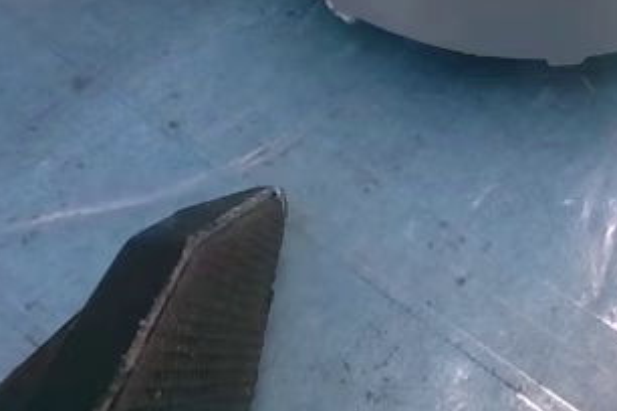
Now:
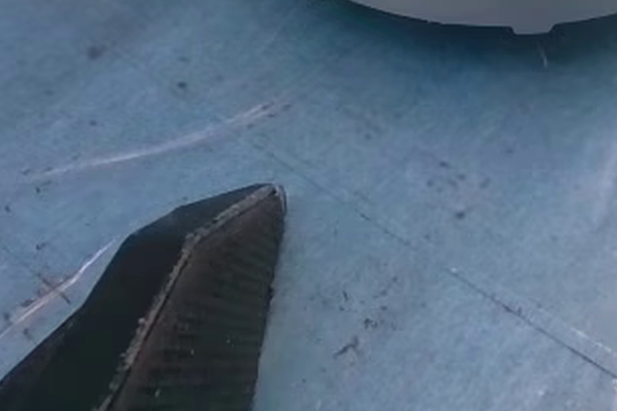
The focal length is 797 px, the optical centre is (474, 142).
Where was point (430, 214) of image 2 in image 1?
[431, 280]
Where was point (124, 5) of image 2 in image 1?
[109, 29]
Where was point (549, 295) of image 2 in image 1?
[549, 371]
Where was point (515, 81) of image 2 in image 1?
[515, 134]
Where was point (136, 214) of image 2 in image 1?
hidden
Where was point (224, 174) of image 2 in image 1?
hidden
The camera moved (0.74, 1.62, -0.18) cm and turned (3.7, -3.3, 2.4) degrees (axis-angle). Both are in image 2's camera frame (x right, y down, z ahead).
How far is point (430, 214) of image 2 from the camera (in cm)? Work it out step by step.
Same point in image 1: (431, 280)
Lens distortion: small
Without the rotation = (431, 280) rotated by (-3.7, 3.3, -2.4) degrees = (484, 334)
Parallax in y = 334 - 214 = 120 px
Pixels from centre = 334 - 142 = 192 px
Depth = (focal length · move down - pixels from centre · move ahead) / parallax = (797 · 1.62 - 192 · (-0.18)) / 120 = (1291.14 - (-34.56)) / 120 = 1325.7 / 120 = 11.0 cm
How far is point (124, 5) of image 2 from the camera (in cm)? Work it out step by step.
Same point in image 1: (109, 29)
Lens distortion: small
Without the rotation = (109, 29) rotated by (-3.7, 3.3, -2.4) degrees = (162, 97)
Parallax in y = 97 - 5 = 92 px
Pixels from centre = 97 - 142 = -45 px
Depth = (focal length · move down - pixels from centre · move ahead) / parallax = (797 · 1.62 - (-45) · (-0.18)) / 92 = (1291.14 - 8.1) / 92 = 1283.04 / 92 = 13.9 cm
